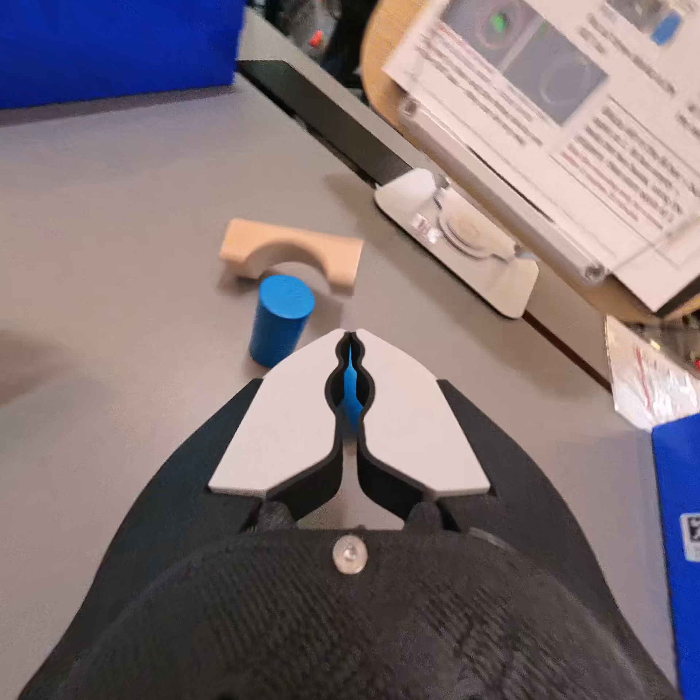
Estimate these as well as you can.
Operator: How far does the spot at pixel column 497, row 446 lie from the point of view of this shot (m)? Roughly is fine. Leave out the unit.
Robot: 0.07
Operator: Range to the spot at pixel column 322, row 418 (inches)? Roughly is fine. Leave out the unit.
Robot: 3
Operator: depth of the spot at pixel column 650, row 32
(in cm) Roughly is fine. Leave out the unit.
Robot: 19
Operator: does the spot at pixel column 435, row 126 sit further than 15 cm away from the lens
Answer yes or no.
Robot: yes
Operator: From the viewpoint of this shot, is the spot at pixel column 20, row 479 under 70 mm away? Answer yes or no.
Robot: no
